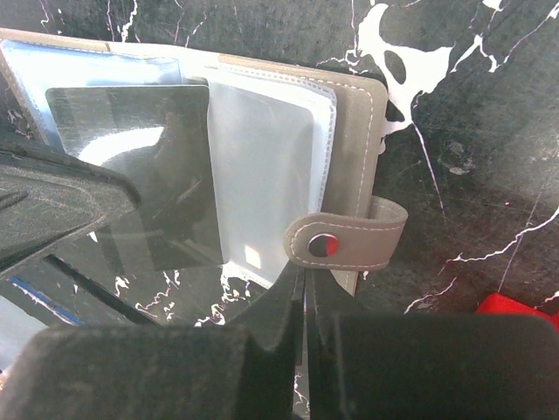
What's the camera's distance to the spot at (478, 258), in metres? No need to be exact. 0.13 m
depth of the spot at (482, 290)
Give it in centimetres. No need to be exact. 14 cm
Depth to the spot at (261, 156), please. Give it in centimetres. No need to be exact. 14 cm
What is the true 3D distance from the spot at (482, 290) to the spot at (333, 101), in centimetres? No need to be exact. 9 cm
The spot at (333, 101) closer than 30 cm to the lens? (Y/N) Y
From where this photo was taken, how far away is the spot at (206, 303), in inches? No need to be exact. 9 in
